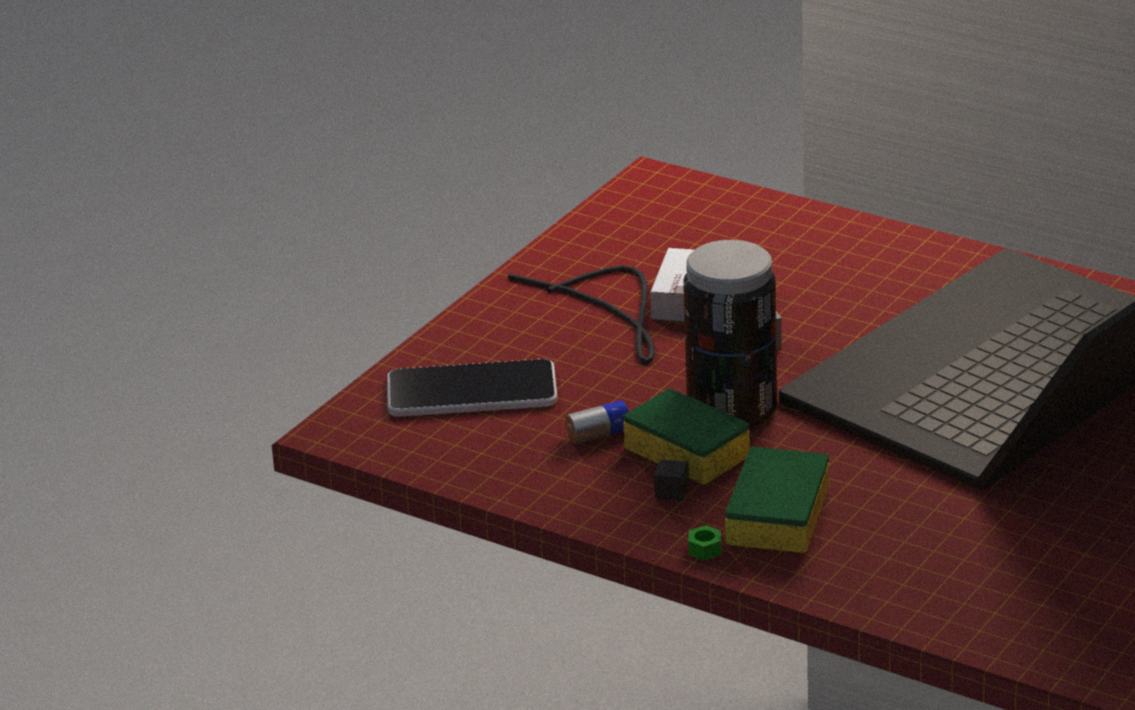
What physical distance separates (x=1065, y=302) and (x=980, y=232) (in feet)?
1.857

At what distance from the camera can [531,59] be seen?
5.489 meters

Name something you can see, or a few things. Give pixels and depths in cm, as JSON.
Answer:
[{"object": "phone", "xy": [471, 388], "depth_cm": 281.3}, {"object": "laptop", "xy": [980, 369], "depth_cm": 279.3}]

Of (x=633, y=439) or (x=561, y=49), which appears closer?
(x=633, y=439)

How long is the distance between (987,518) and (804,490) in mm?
150

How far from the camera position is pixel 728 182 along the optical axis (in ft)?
10.288

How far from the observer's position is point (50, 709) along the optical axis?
3.974 metres

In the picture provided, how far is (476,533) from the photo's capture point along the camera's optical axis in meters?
2.678

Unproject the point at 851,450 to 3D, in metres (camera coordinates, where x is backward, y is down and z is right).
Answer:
(-2.716, 0.079, 0.237)

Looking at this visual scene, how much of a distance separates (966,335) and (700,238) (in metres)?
0.312

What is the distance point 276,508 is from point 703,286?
5.720 ft

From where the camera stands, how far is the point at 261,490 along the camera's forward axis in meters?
4.376

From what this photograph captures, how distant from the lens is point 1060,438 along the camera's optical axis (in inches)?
106.97

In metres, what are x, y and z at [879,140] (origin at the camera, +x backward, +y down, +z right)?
(-3.462, -0.228, 0.331)

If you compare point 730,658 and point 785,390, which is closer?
point 785,390

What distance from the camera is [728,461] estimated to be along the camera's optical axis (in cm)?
269.2

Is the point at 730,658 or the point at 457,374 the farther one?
the point at 730,658

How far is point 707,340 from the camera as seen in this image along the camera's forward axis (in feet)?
8.879
